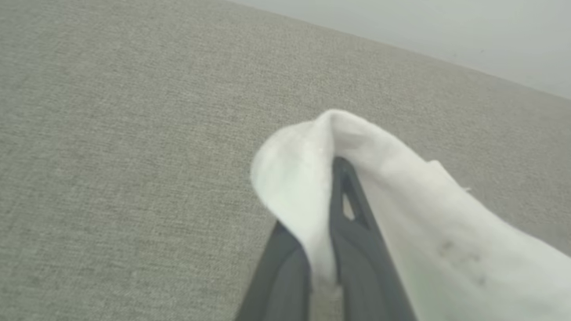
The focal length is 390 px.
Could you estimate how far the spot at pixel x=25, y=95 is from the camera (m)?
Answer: Its depth is about 0.23 m.
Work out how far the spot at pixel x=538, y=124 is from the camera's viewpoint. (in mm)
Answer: 347 mm or so.
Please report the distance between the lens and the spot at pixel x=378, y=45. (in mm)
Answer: Close to 409 mm.
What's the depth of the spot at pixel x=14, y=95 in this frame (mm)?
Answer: The spot at pixel x=14, y=95 sits about 231 mm away.
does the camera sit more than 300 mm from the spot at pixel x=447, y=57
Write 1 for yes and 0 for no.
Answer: 1
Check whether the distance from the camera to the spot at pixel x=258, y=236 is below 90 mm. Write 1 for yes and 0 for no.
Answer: 0
